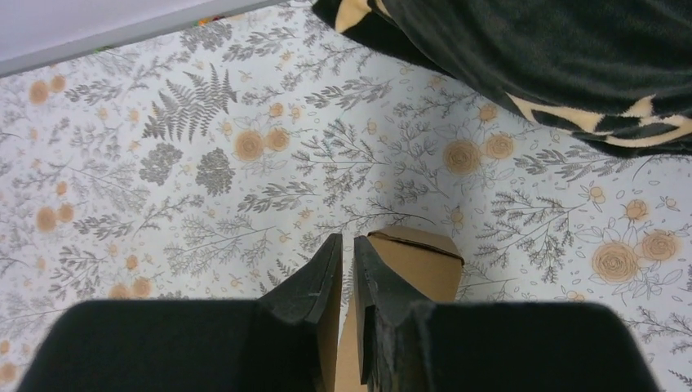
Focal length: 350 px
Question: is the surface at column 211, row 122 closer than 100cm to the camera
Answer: yes

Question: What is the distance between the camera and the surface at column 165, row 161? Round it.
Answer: 0.49m

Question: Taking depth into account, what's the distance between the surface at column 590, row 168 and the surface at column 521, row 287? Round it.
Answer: 0.14m

